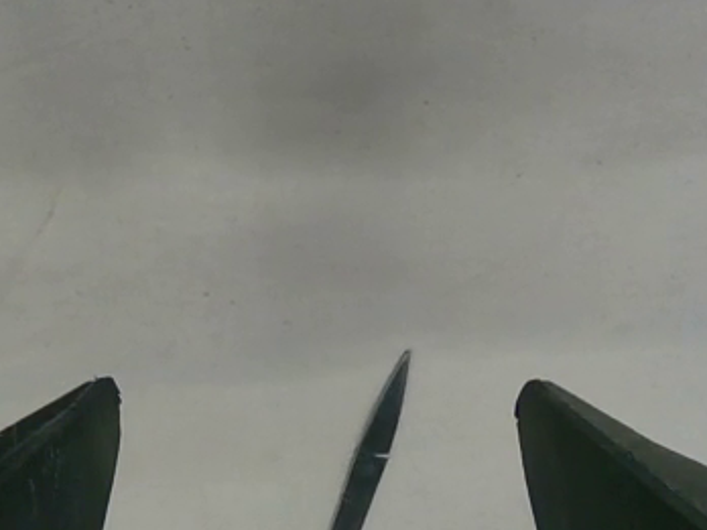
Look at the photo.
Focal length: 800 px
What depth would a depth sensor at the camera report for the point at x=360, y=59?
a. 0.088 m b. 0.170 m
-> b
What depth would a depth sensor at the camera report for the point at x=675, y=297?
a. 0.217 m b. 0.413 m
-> a
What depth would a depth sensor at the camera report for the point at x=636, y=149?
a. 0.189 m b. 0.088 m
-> a
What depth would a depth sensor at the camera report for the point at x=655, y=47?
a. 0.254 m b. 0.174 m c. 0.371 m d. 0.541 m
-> b
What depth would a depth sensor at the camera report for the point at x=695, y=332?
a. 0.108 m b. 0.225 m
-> b
